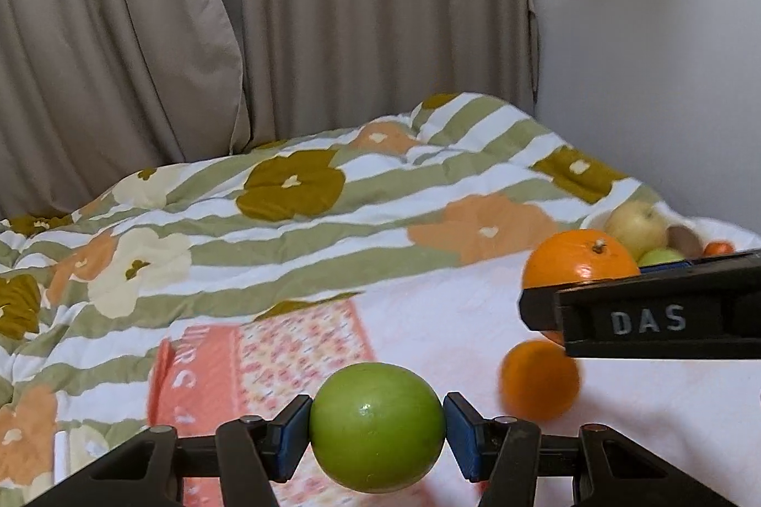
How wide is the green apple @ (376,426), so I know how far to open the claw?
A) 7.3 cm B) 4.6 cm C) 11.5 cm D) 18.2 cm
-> B
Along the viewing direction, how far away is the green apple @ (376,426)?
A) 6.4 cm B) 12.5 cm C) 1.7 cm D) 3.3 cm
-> B
